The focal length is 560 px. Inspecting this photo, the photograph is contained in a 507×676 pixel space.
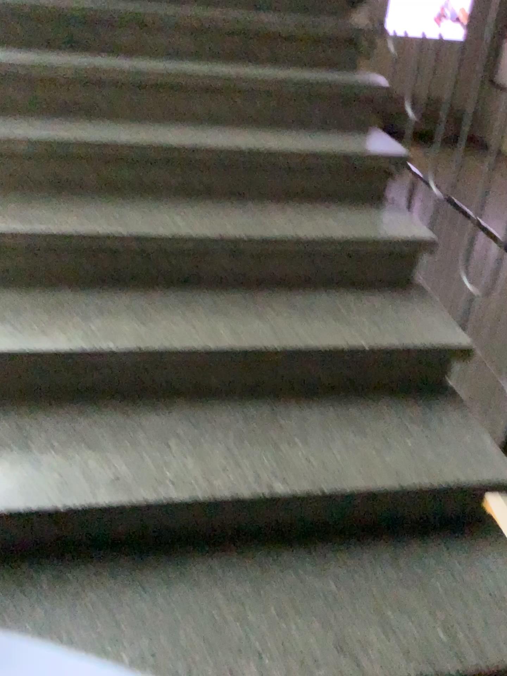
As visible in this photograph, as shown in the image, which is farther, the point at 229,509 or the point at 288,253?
the point at 288,253

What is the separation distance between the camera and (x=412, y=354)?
1.41 metres

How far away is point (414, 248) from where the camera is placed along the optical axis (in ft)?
5.16

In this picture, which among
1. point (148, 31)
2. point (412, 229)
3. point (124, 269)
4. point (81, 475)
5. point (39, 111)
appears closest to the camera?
point (81, 475)

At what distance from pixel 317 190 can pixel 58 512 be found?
3.73 feet

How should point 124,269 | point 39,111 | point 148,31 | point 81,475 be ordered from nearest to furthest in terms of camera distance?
point 81,475 → point 124,269 → point 39,111 → point 148,31

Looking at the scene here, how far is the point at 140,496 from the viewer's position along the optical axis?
44.4 inches

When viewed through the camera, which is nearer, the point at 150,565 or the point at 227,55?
the point at 150,565

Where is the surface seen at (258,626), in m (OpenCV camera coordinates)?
(0.01, 0.55, 1.04)

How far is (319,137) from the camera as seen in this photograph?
1.82 meters

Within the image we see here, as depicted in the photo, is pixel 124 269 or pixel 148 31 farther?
pixel 148 31

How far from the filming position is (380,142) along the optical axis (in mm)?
1826

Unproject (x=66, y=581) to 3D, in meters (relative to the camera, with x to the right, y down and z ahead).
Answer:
(-0.36, 0.48, 1.07)

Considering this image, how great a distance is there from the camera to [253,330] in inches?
54.1

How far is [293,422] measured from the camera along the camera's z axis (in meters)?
1.31

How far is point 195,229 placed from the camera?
1.51 metres

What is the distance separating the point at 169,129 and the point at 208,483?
112 cm

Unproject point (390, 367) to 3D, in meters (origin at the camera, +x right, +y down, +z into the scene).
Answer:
(0.35, 0.09, 1.43)

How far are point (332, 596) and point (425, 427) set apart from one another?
0.44m

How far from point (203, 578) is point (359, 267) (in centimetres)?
92

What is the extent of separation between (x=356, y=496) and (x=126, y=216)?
0.92m

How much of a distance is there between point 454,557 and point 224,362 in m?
0.67

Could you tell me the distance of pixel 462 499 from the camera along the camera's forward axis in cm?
124
